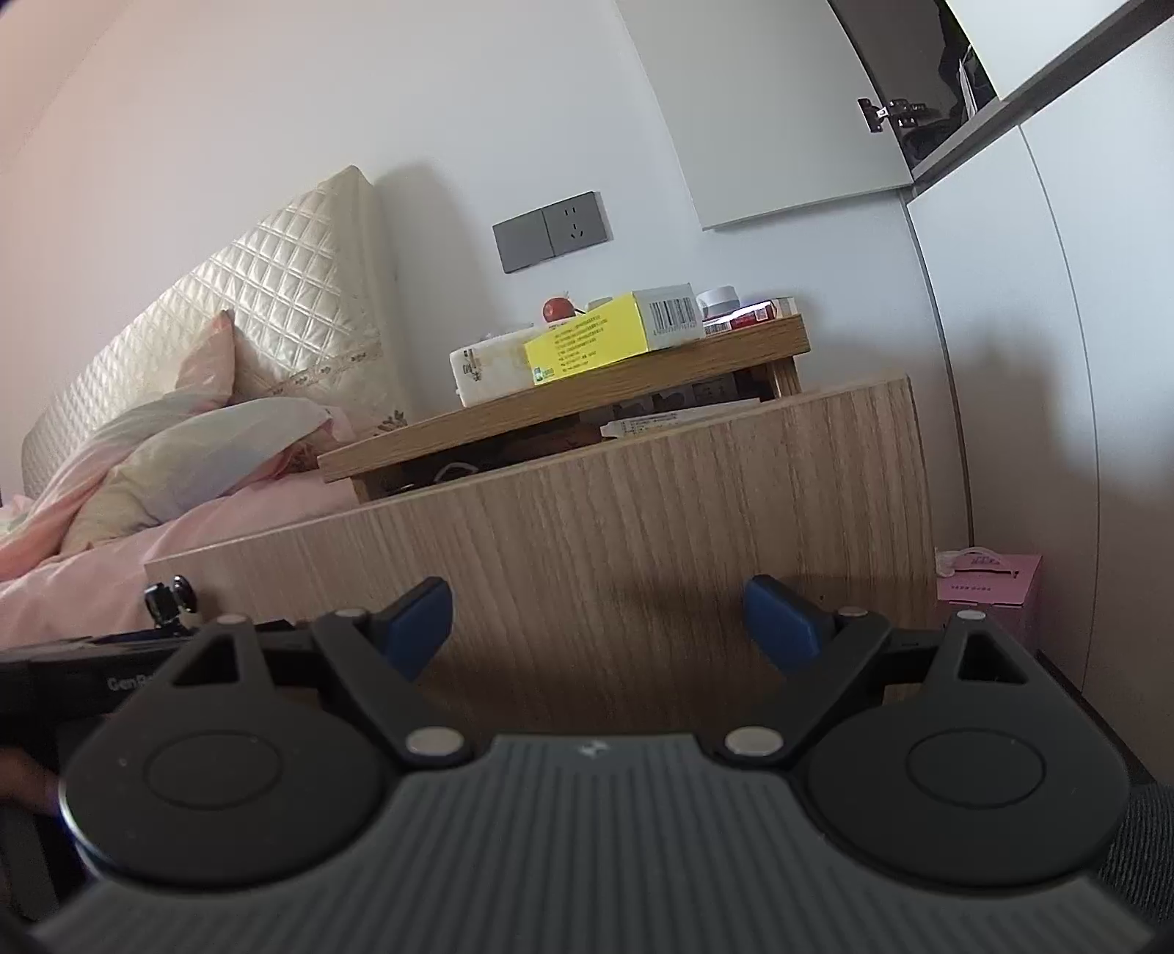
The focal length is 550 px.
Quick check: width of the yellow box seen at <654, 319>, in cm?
The yellow box seen at <654, 319>: about 3.9 centimetres.
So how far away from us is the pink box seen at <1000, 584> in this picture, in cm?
48.7 centimetres or so.
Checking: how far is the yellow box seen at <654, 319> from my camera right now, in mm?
332 millimetres, roughly.
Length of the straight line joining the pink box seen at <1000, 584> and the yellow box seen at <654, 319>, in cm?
Just about 51.1 centimetres.
